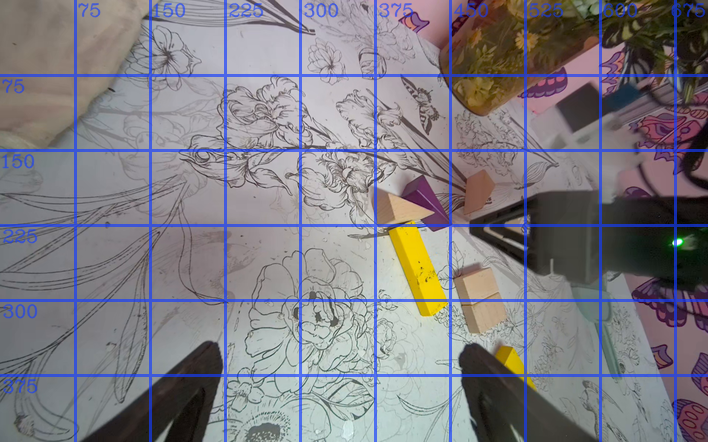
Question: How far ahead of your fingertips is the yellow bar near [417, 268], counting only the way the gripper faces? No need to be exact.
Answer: 14 cm

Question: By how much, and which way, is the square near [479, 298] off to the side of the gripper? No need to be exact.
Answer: Right by 16 cm

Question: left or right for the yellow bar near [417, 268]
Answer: Right

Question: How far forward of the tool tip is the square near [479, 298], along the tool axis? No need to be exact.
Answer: 15 cm

